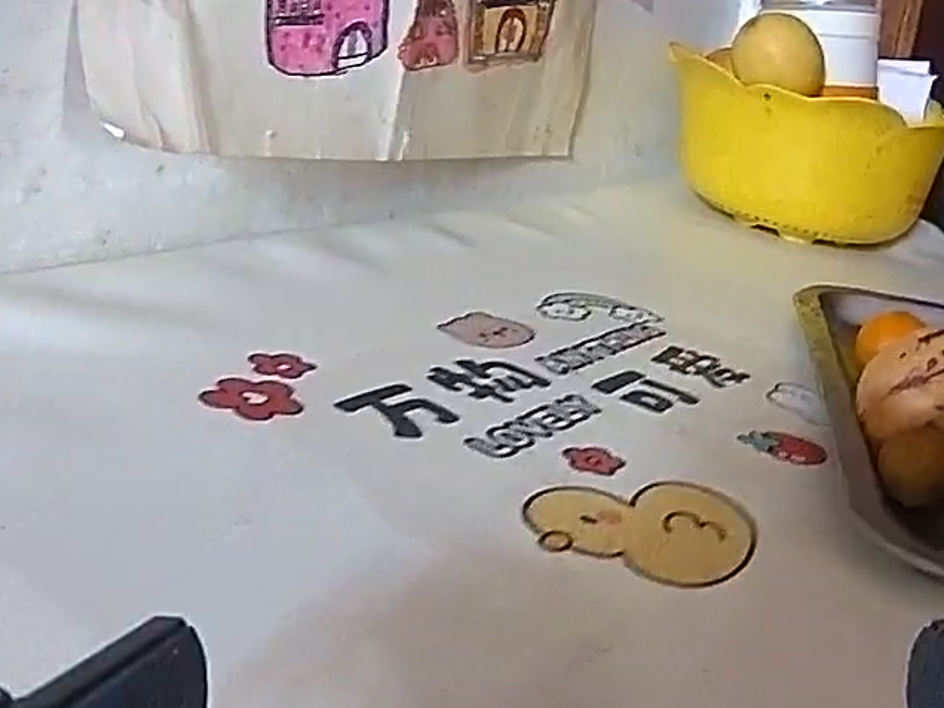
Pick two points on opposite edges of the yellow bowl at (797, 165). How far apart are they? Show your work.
Real size ≈ 16.9 cm
Edge pixels: (680, 127), (931, 189)
Apparent size = √((931 − 680)² + (189 − 127)²) = 259 px
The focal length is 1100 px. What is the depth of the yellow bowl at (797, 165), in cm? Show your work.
Distance = focal length × real size / apparent size = 1100 × 16.9 / 259 = 71.8 cm
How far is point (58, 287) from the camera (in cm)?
37.8
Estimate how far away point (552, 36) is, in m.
0.63
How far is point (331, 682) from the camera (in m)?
0.21
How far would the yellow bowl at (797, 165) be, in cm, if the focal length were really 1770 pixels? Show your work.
Distance = focal length × real size / apparent size = 1770 × 16.9 / 259 = 115.5 cm
